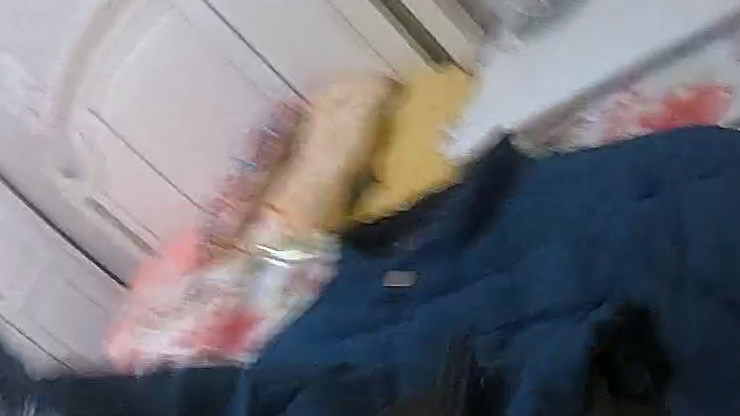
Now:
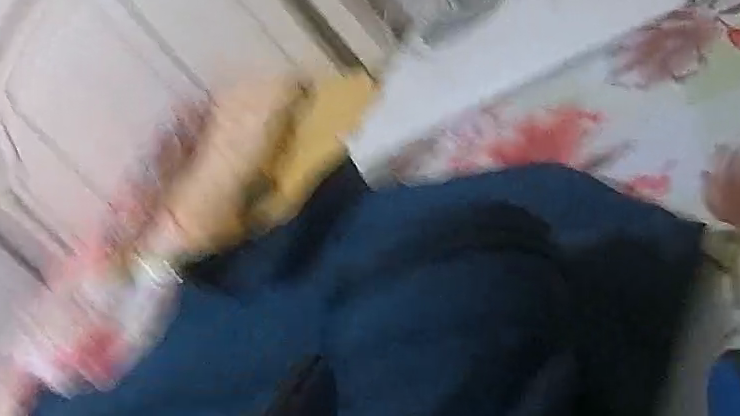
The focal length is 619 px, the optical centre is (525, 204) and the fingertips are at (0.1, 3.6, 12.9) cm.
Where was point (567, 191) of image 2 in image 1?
[729, 144]
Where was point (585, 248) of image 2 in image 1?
out of view
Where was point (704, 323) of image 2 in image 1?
out of view
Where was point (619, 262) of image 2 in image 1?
out of view
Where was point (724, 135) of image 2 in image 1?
out of view
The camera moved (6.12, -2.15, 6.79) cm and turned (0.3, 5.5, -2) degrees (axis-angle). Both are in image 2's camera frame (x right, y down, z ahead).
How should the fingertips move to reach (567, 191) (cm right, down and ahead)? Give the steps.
Same point in image 1: (729, 144)
Lens distortion: too large to triangulate
Depth ≈ 26.5 cm
Right of the camera = (x - centre x) · depth / focal length = (567 - 525) · 26.5 / 619 = 1.8 cm
Down from the camera = (y - centre y) · depth / focal length = (191 - 204) · 26.5 / 619 = -0.6 cm
Offset = (right, down, depth) - fingertips = (1.8, -0.6, 26.5) - (0.1, 3.6, 12.9) = (1.7, -4.2, 13.6) cm
Between the fingers? no
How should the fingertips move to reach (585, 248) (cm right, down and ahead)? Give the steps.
Same point in image 1: out of view, so can't triangulate
Depth ≈ 21.8 cm
Right of the camera = (x - centre x) · depth / focal length = (585 - 525) · 21.8 / 619 = 2.1 cm
Down from the camera = (y - centre y) · depth / focal length = (248 - 204) · 21.8 / 619 = 1.5 cm
Offset = (right, down, depth) - fingertips = (2.1, 1.5, 21.8) - (0.1, 3.6, 12.9) = (2.0, -2.1, 8.9) cm
Between the fingers? no
